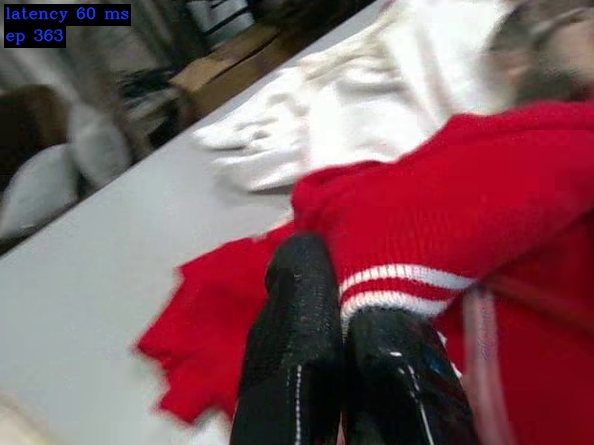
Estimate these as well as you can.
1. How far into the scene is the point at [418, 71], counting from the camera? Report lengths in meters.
0.342
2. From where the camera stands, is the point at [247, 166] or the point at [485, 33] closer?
point at [485, 33]
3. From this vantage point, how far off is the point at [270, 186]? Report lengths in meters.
0.421
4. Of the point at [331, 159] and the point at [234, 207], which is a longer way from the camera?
point at [234, 207]
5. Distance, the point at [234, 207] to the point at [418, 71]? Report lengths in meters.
0.236
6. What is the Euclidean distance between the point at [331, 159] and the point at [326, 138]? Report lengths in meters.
0.034
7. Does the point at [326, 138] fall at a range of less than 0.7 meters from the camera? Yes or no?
yes
